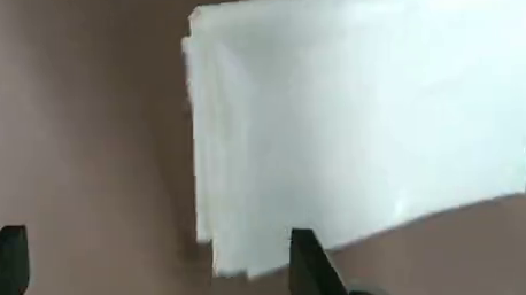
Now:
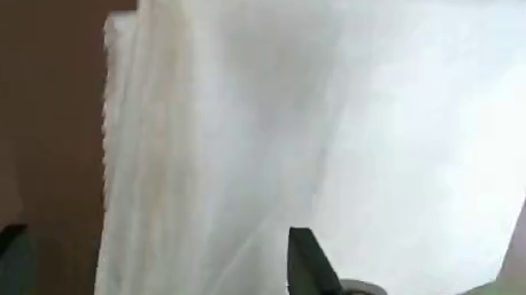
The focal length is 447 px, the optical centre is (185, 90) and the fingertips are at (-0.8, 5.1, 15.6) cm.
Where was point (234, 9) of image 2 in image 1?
[245, 37]
